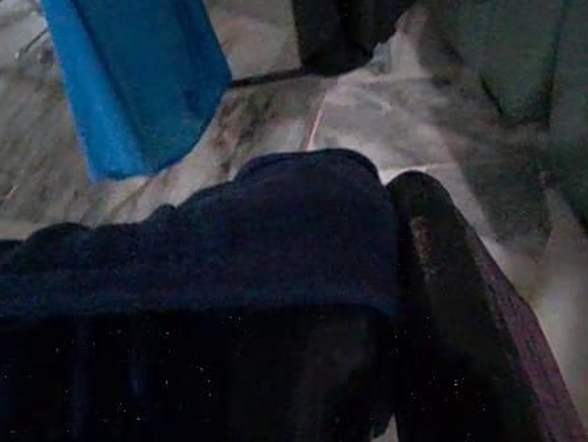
> Am I right that the spot at pixel (199, 42) is closer to the camera than the spot at pixel (359, 213), or not? (yes/no)
No.
